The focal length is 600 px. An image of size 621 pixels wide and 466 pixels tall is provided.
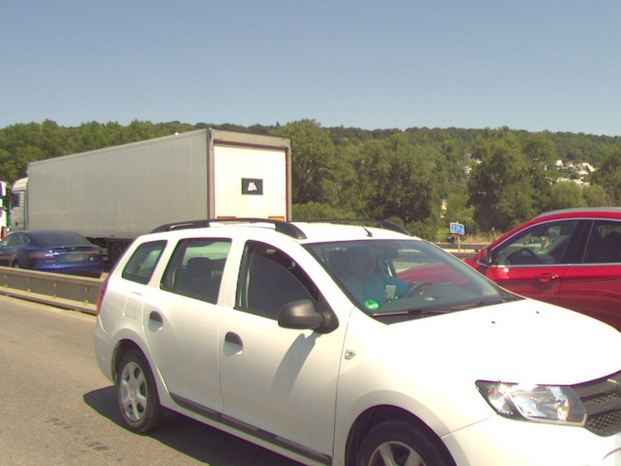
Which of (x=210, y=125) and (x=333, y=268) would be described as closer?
(x=333, y=268)

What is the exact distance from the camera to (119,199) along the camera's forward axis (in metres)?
19.6

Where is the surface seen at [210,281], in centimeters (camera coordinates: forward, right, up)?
(556, -86, -41)

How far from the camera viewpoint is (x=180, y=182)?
55.2 ft

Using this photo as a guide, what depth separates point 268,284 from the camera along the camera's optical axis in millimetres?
5478

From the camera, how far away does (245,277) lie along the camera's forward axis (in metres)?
5.37

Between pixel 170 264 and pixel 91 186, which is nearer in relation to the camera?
pixel 170 264

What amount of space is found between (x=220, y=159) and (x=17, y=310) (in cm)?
565

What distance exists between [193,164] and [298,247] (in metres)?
11.6

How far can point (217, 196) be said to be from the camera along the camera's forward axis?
613 inches

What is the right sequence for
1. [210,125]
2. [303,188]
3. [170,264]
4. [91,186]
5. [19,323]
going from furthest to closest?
1. [91,186]
2. [303,188]
3. [210,125]
4. [19,323]
5. [170,264]

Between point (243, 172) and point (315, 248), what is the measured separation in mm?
11144

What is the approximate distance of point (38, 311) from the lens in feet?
39.0

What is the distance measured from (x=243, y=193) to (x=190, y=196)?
142 cm

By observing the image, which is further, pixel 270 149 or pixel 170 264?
pixel 270 149

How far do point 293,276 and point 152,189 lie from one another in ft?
43.3

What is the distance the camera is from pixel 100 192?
20.7 metres

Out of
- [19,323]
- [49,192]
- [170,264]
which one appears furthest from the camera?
[49,192]

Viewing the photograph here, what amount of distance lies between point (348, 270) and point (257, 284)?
86 cm

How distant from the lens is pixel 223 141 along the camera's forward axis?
1554cm

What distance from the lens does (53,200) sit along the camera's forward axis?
23.9 metres

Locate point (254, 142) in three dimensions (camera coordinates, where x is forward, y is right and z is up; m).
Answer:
(16.22, -1.42, 2.34)

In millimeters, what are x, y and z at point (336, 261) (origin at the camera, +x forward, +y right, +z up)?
(5143, 240, -233)
